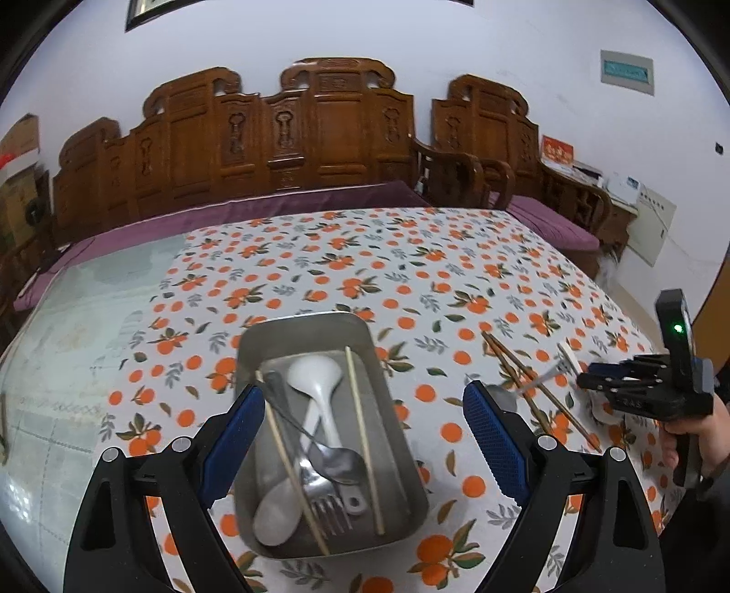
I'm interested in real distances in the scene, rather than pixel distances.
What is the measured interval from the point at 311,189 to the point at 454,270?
92.9 cm

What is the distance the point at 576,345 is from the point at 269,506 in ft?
1.353

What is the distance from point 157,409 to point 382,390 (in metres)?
0.239

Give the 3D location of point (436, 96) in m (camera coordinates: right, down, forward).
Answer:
(0.357, -1.063, 1.058)

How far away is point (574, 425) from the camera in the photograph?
8.75 inches

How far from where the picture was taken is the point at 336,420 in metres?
0.238

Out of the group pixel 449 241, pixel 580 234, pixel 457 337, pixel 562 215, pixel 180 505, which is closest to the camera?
pixel 180 505

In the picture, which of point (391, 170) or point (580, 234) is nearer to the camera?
point (580, 234)

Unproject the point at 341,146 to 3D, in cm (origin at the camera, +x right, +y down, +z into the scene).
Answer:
(-10.3, -72.6, 109.0)

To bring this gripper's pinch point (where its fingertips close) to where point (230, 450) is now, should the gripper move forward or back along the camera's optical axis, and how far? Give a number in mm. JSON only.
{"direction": "back", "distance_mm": 54}

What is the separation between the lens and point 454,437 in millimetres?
228

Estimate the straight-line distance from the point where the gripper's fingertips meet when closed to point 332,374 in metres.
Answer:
0.134

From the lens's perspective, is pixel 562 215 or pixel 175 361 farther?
pixel 562 215

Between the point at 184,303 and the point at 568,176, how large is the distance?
1724mm

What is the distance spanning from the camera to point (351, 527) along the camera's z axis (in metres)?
0.164

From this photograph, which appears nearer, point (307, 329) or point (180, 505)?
point (180, 505)

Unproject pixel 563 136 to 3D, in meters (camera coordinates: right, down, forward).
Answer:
(1.251, -1.097, 1.170)

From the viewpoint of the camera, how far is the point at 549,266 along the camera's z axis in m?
0.483

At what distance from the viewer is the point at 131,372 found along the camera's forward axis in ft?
0.836

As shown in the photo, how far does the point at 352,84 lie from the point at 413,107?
0.307 metres

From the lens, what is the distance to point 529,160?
4.055 feet

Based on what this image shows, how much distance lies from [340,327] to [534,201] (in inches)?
57.21

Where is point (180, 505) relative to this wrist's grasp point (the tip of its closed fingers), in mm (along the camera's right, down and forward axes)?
(-44, 12, -86)

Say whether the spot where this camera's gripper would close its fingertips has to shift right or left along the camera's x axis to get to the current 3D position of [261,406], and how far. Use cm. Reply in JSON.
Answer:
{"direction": "left", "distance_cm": 4.3}

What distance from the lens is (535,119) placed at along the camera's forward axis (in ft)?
3.700

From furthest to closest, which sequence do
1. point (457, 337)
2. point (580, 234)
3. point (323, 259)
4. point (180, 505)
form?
point (580, 234) > point (323, 259) > point (457, 337) > point (180, 505)

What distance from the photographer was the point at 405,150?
1.145m
